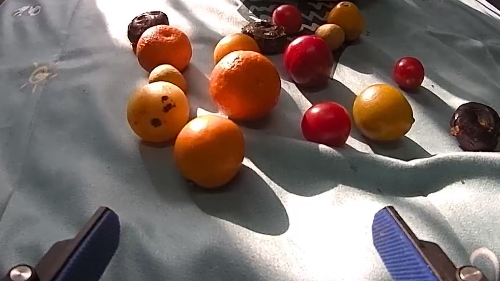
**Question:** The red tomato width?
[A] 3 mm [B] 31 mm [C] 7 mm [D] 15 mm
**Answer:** [B]

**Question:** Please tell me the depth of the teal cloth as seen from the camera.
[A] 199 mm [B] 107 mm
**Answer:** [A]

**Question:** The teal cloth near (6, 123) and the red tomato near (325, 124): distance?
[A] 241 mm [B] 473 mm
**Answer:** [A]

